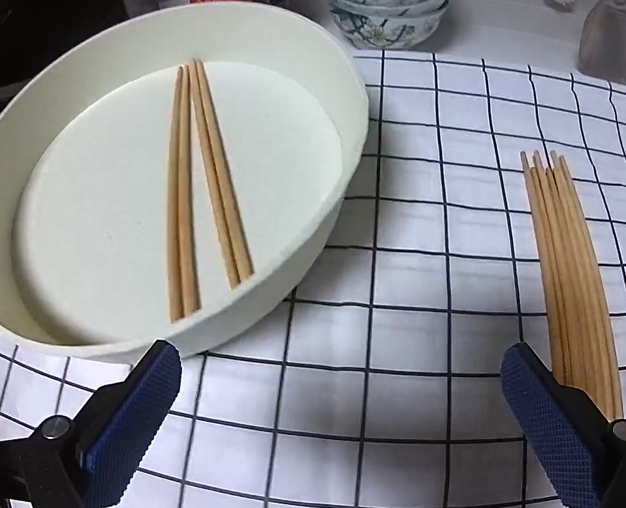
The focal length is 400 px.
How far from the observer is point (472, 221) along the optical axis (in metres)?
0.26

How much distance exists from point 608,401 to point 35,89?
477 millimetres

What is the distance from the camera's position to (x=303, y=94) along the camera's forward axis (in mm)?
289

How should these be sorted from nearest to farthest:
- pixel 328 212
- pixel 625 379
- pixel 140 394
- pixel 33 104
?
pixel 140 394 → pixel 328 212 → pixel 625 379 → pixel 33 104

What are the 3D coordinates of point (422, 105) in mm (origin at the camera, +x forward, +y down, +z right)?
(307, -122, 90)

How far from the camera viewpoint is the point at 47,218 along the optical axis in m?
0.25

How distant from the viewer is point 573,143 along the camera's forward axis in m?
0.29

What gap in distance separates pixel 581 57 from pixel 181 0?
457 mm

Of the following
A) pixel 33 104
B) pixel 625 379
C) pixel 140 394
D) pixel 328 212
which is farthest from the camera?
pixel 33 104

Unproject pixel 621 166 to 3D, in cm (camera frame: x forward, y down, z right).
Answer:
(27.2, -7.5, 27.3)

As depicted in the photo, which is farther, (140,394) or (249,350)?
(249,350)

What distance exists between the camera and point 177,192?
0.818 feet

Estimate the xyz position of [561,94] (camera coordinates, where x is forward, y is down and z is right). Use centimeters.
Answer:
(29.8, -14.6, 22.9)

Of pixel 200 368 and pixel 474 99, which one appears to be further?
pixel 474 99

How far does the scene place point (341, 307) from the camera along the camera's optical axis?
0.765 feet

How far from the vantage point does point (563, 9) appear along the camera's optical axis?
1.112 ft

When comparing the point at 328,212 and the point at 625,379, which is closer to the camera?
the point at 328,212

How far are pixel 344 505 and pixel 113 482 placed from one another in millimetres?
148

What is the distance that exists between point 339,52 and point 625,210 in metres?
0.26

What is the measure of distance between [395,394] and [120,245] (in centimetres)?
18.9

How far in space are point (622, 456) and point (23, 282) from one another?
314 millimetres

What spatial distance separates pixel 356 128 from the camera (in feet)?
0.68

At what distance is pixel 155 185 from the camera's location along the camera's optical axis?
10.16 inches
